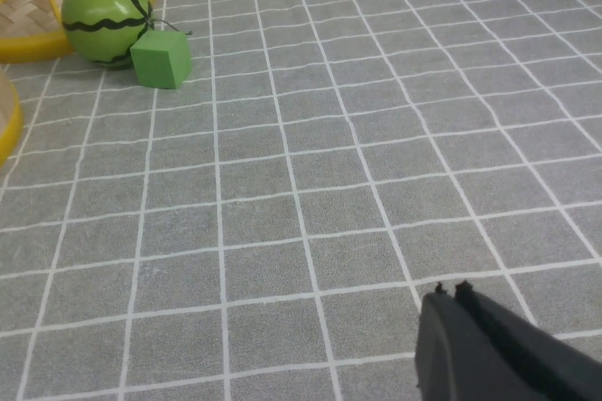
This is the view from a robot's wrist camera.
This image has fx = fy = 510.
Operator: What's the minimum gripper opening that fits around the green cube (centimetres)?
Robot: 5
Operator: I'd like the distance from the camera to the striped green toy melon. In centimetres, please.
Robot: 41
